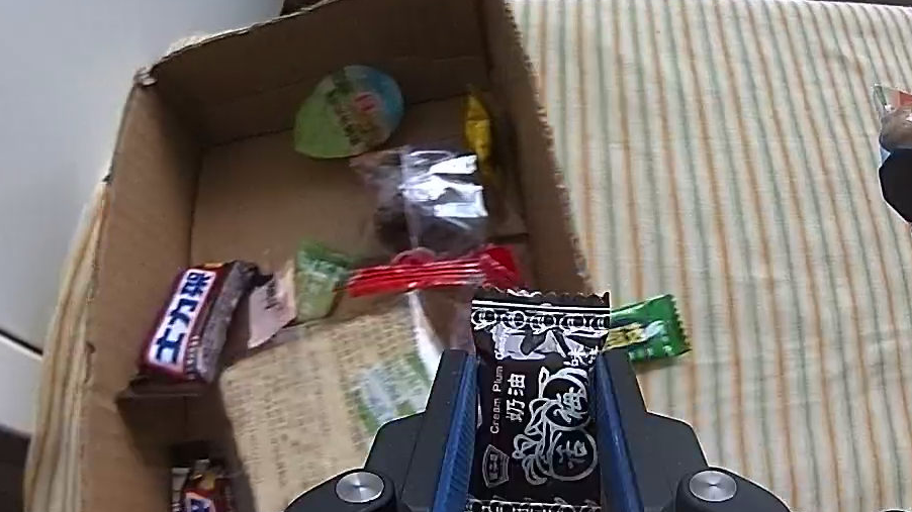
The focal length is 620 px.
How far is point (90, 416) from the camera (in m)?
0.157
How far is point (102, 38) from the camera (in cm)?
26.7
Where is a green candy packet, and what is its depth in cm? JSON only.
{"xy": [649, 331], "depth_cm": 22.6}
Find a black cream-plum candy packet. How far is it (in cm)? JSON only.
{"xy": [538, 427], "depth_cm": 11.4}
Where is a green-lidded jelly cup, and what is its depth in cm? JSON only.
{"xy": [348, 111], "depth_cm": 25.5}
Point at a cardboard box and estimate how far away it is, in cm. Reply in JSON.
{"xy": [548, 165], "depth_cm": 19.6}
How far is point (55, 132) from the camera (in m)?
0.233
